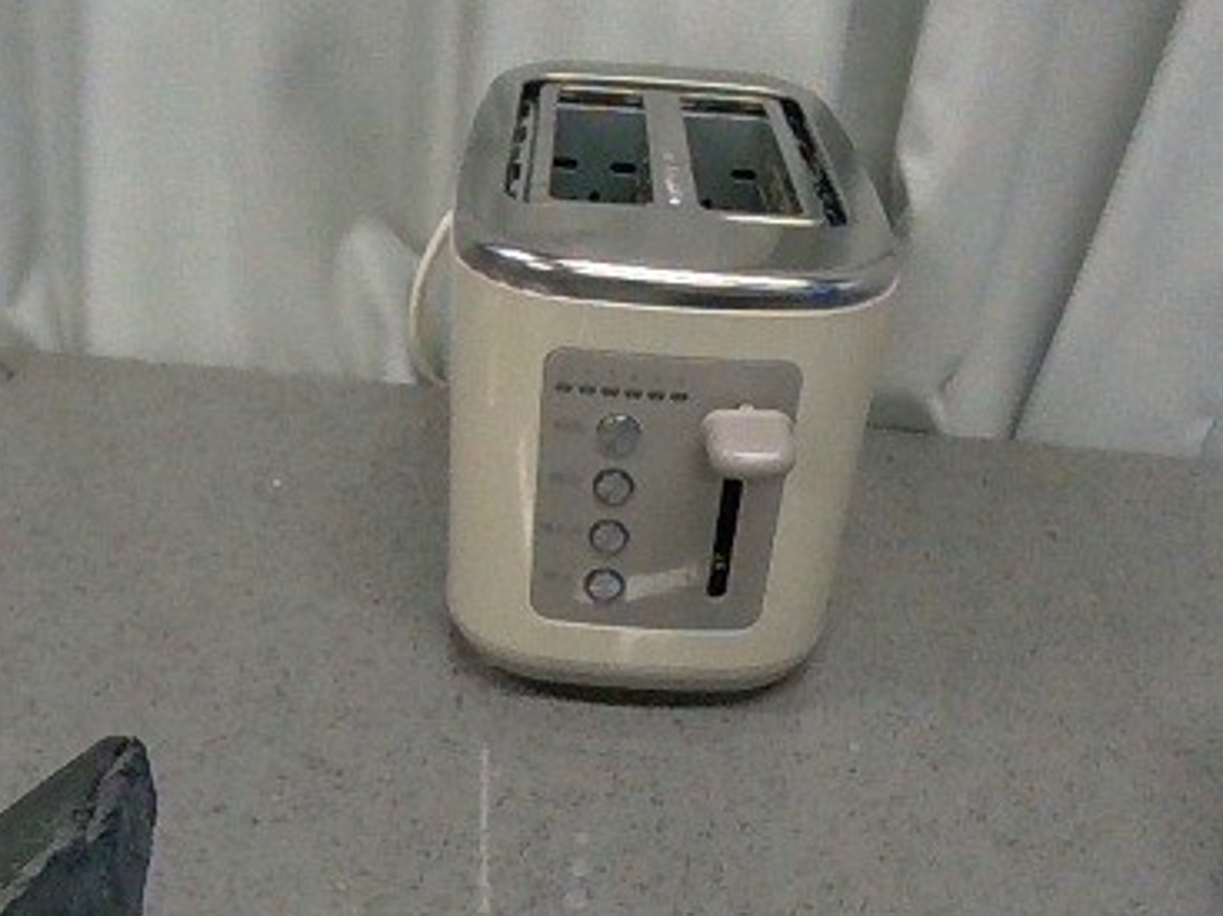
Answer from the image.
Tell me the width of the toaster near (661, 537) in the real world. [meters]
0.142 meters
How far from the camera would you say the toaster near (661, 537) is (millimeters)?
463 millimeters
